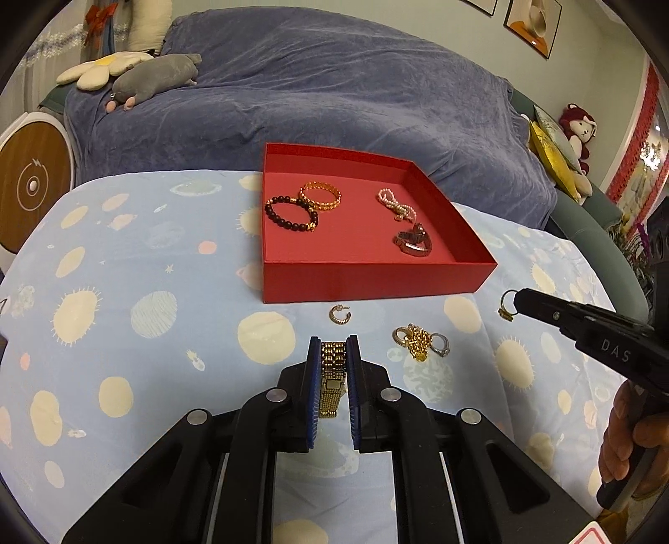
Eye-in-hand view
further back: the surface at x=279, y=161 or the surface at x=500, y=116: the surface at x=500, y=116
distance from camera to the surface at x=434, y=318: 24.2 cm
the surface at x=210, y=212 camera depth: 27.4 cm
